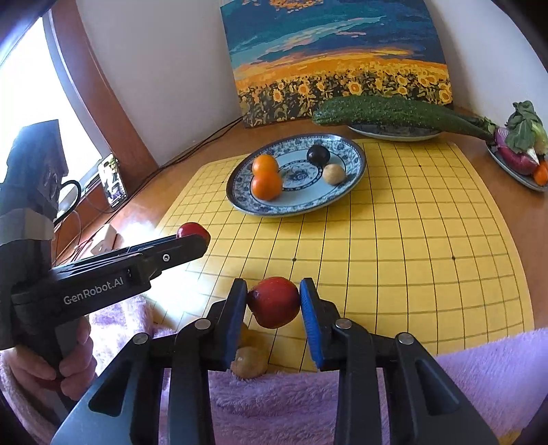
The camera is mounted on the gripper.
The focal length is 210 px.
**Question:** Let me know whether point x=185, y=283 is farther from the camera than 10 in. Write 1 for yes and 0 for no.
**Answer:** 0

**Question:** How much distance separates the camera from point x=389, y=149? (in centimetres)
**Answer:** 24.7 cm.

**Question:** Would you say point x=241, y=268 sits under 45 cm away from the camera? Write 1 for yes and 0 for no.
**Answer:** 1

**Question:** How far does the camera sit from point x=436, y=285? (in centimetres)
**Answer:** Close to 12.0 cm.

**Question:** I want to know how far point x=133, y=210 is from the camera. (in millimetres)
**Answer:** Looks like 400 mm.

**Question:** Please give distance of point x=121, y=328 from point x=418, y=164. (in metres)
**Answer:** Approximately 0.402 m.

